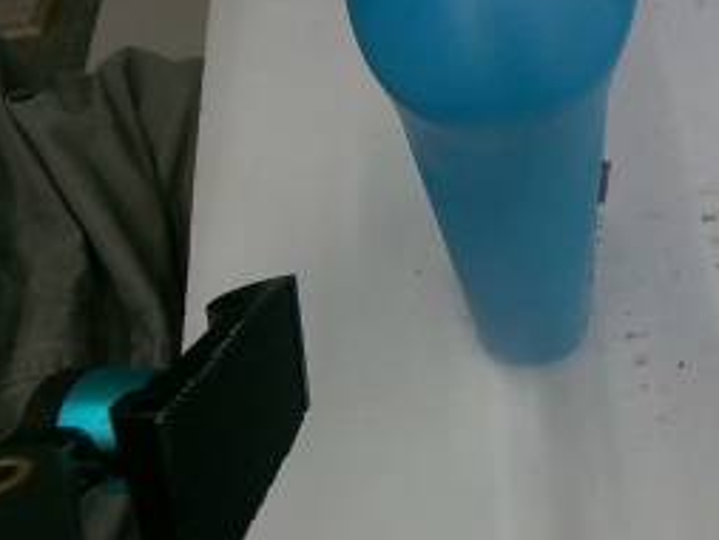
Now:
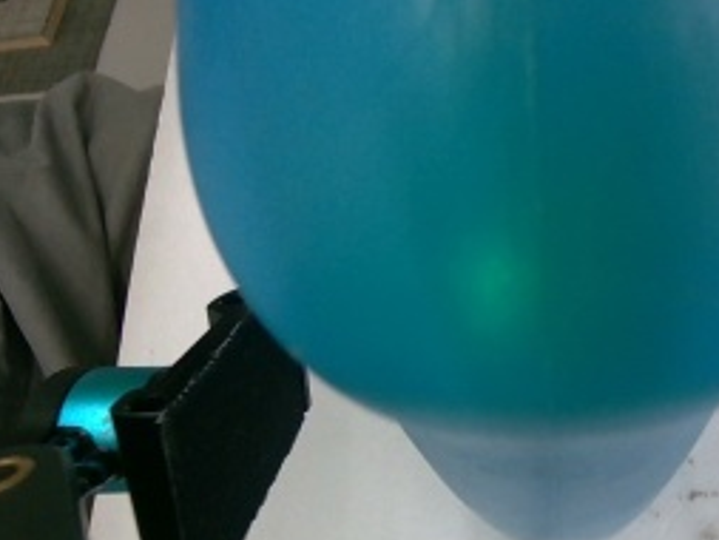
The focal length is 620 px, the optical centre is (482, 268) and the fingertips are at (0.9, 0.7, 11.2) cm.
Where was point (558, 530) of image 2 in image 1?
[530, 356]
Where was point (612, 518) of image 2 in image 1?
[569, 348]
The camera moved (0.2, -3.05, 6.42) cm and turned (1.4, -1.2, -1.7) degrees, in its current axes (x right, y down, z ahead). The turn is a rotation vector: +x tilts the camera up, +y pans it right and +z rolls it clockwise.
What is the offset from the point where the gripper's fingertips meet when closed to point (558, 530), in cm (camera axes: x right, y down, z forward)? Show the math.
Match in image 1: (530, 356)
Lens distortion: small
Without the rotation = (530, 356) rotated by (-1.4, 1.2, 1.7) degrees = (540, 373)
Parallax in y = 373 − 530 = -157 px
Pixels from centre = 373 − 268 = 105 px
Depth = (focal length × move down − pixels from centre × move ahead) ÷ parallax = (620 × (-3.05) − 105 × 6.42) ÷ (-157) = (-1891 − 674.1) ÷ (-157) = -2565.1 ÷ (-157) = 16.3 cm
Right of the camera = (x − centre x) × depth ÷ focal length = (558 − 482) × 16.3 ÷ 620 = 2.0 cm
Down from the camera = (y − centre y) × depth ÷ focal length = (530 − 268) × 16.3 ÷ 620 = 6.9 cm
From the fingertips = (right, down, depth) − fingertips = (2.0, 6.9, 16.3) − (0.9, 0.7, 11.2) = (1.1, 6.2, 5.1) cm
Is that point where the fingertips would close? no
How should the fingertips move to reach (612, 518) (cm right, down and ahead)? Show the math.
Match in image 1: (569, 348)
Lens distortion: small
Without the rotation = (569, 348) rotated by (-1.4, 1.2, 1.7) degrees = (580, 366)
Parallax in y = 366 − 518 = -152 px
Pixels from centre = 366 − 268 = 98 px
Depth = (focal length × move down − pixels from centre × move ahead) ÷ parallax = (620 × (-3.05) − 98 × 6.42) ÷ (-152) = (-1891 − 629.16) ÷ (-152) = -2520.16 ÷ (-152) = 16.6 cm
Right of the camera = (x − centre x) × depth ÷ focal length = (612 − 482) × 16.6 ÷ 620 = 3.5 cm
Down from the camera = (y − centre y) × depth ÷ focal length = (518 − 268) × 16.6 ÷ 620 = 6.7 cm
From the fingertips = (right, down, depth) − fingertips = (3.5, 6.7, 16.6) − (0.9, 0.7, 11.2) = (2.6, 6.0, 5.4) cm
Is that point where the fingertips would close? no
